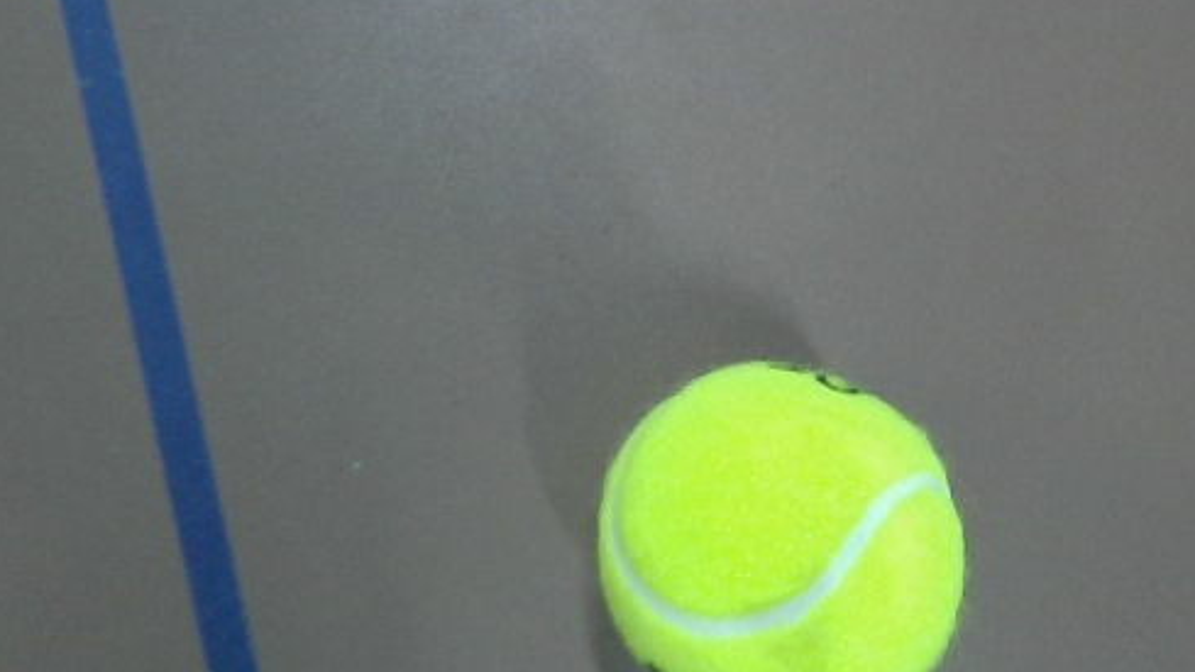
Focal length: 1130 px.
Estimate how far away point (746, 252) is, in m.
0.26
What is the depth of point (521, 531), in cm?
24.8
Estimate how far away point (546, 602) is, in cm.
24.7
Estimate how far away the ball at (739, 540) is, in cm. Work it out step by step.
Physical span ≈ 6.6 cm
Opposite edges: (598, 512), (960, 584)
Apparent span = √((960 - 598)² + (584 - 512)²) = 369 px
Depth = focal length × physical span / apparent span = 1130 × 6.6 / 369 = 20.2 cm
